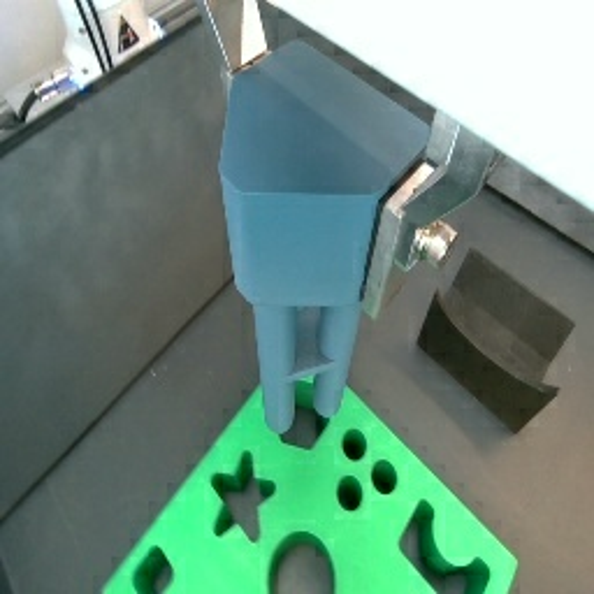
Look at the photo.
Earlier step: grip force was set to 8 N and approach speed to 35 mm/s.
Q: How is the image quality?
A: The image is a little soft and low in resolution, with a washed-out white area at the top right.
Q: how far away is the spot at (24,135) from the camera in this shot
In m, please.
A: 0.348
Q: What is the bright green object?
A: A board with shaped holes
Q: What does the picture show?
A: A gripper holds a blue-grey part with two prongs over a green board with shaped cutouts, with a dark curved block lying nearby on a grey surface.
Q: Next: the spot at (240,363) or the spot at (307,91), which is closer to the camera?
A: spot at (307,91)
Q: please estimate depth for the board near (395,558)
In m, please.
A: 0.281
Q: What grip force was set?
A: 8 N
